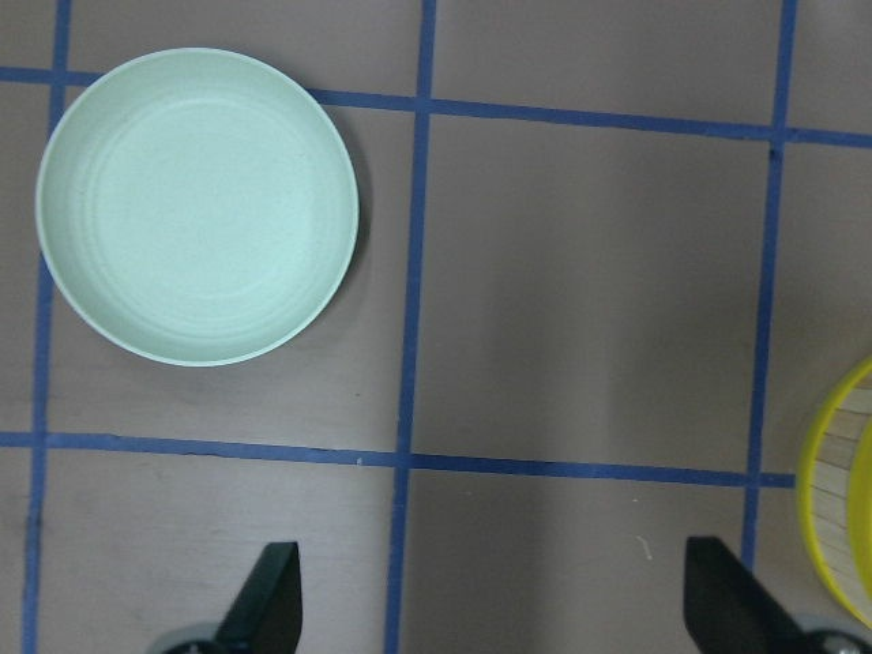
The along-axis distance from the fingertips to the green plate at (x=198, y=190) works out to 27.0 centimeters.
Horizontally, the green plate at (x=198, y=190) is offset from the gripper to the left.
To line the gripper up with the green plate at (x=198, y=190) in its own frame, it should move 17.2 centimeters left and 12.2 centimeters up.
